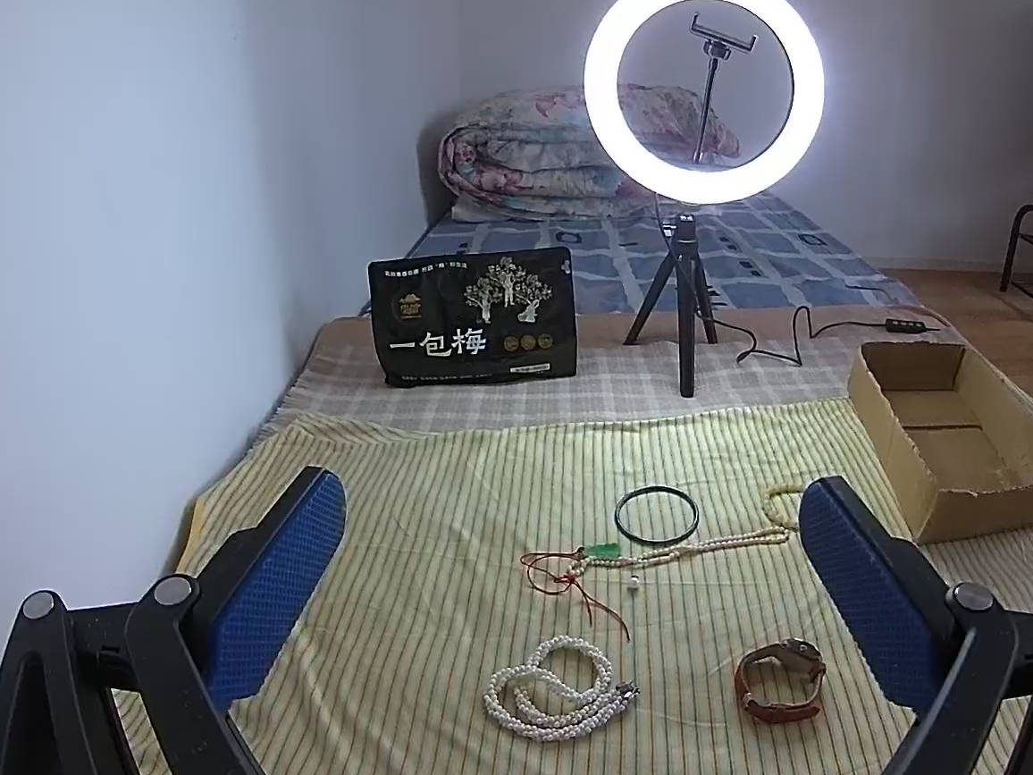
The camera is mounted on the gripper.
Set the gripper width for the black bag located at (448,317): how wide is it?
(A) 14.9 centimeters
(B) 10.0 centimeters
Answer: A
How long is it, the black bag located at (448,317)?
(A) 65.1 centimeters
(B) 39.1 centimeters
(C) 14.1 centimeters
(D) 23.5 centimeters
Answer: D
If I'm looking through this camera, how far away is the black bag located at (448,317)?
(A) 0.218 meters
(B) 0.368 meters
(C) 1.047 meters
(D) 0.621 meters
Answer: D
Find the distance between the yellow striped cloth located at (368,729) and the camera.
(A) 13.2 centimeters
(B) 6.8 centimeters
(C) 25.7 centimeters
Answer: C
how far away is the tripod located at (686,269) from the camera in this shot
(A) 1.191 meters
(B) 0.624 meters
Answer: B
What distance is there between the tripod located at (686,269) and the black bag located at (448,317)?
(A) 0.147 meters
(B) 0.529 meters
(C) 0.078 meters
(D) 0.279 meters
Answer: D
